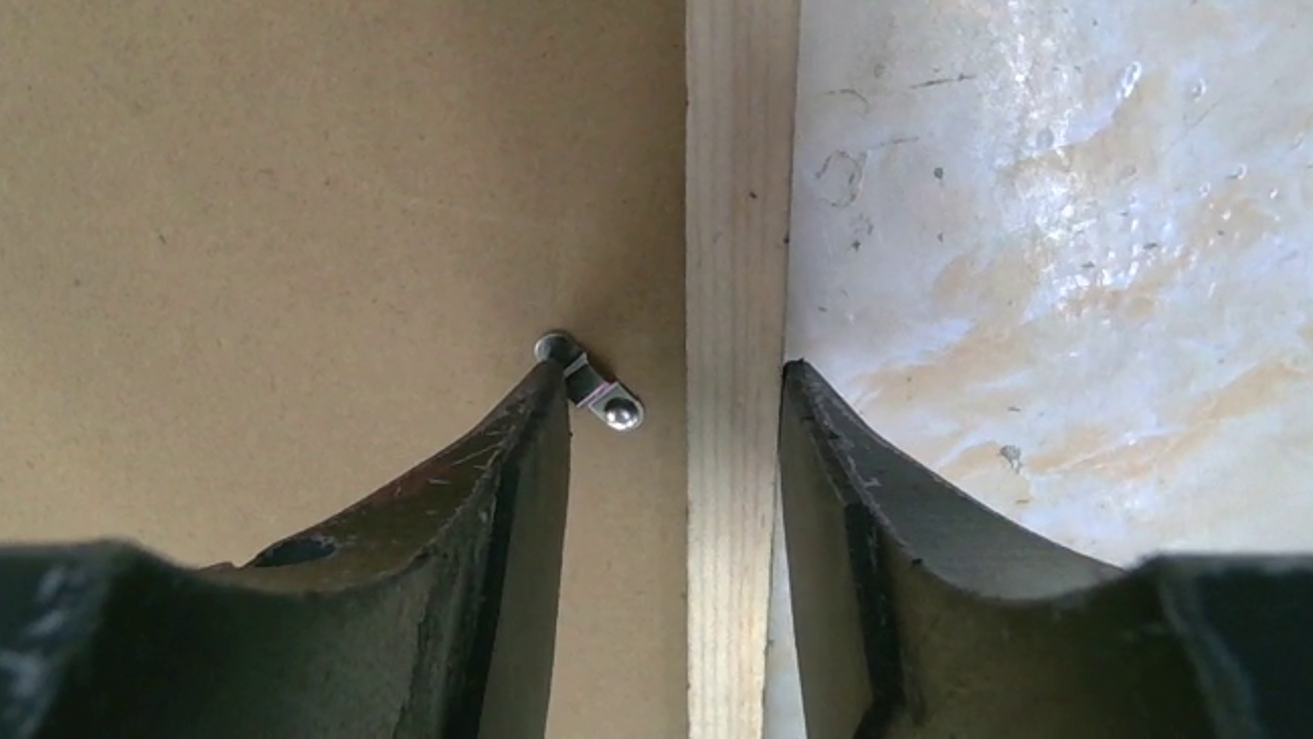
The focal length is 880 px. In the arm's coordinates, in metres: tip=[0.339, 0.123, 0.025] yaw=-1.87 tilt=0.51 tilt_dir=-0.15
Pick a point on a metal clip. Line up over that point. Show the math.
Metal clip: at (597, 393)
Spot straight below the gripper: (680, 374)
Error right in the image ≈ -0.016 m
Error up in the image ≈ -0.007 m
Image right, in the arm's axes = (cos(yaw), sin(yaw)) = (cos(-1.87), sin(-1.87)) = (-0.295, -0.956)
Image up, in the arm's axes = (-sin(yaw), cos(yaw)) = (0.956, -0.295)
Move = error right × image right + error up × image up = -0.016 × (-0.295, -0.956) + (-0.007) × (0.956, -0.295) = (-0.002, 0.017) m
New position = tip + move = (0.339, 0.123) + (-0.002, 0.017) = (0.337, 0.140) m
Distance to move = √((-0.002)² + 0.017²) = 0.017 m
Lined up before moving (within 0.02 m)? 0.017 < 0.02, so yes
